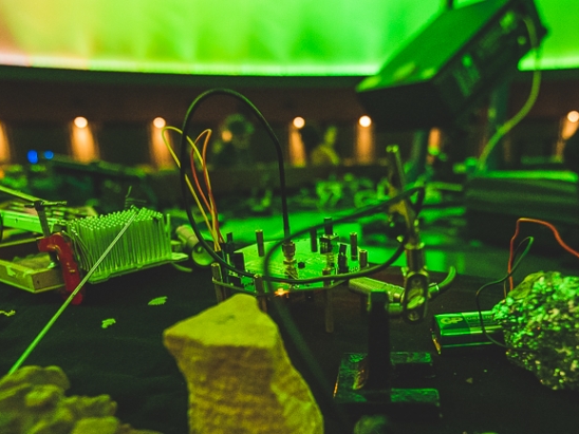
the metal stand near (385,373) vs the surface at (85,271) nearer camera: metal stand near (385,373)
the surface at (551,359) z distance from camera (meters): 0.347
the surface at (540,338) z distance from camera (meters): 0.352
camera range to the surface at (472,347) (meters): 0.388
